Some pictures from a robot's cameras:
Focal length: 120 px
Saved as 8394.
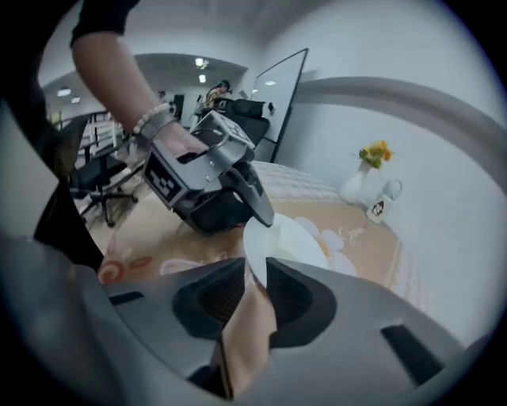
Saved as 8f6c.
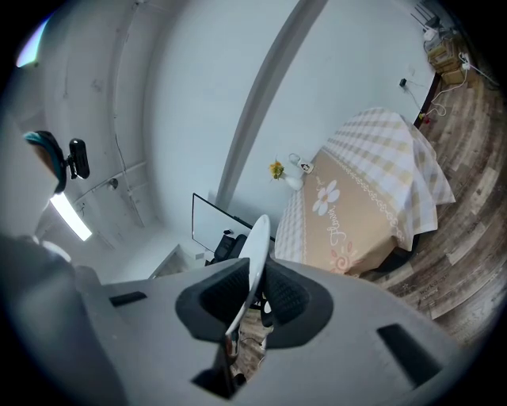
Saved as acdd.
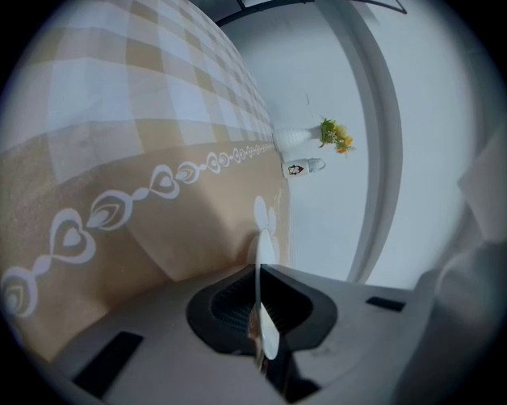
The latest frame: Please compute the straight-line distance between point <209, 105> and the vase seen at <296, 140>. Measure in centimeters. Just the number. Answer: 40.3
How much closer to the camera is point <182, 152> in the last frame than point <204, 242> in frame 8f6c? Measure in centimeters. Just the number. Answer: 171.4
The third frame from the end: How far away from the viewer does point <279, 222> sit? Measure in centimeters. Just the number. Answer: 19.5
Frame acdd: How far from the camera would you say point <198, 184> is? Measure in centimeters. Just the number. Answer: 8.3
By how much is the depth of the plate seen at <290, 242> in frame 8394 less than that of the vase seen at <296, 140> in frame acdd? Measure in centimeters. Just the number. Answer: 24.3
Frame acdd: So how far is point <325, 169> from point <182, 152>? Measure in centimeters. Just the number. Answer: 73.7
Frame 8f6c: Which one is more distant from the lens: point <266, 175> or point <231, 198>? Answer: point <231, 198>
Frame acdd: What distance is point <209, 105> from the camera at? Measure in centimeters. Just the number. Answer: 10.1
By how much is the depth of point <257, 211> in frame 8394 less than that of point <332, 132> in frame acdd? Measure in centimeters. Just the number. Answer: 18.2
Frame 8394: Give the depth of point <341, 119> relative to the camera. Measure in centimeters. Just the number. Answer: 62.8
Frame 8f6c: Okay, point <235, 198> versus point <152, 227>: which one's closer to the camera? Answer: point <235, 198>
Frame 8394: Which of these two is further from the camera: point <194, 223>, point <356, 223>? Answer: point <356, 223>
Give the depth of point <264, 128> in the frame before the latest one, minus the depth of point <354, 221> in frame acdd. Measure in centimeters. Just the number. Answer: 21.1
